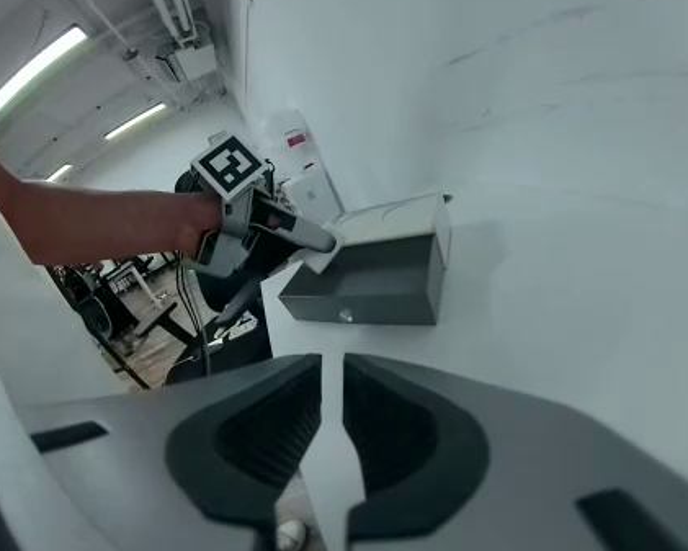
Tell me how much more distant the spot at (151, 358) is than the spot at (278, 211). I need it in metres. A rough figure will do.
~1.6 m
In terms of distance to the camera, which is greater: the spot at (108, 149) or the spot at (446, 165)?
The spot at (108, 149)
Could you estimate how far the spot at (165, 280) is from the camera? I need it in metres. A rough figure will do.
~3.5 m
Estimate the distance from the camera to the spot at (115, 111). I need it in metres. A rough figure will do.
~2.3 m
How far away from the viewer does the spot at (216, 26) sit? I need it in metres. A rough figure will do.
~1.7 m
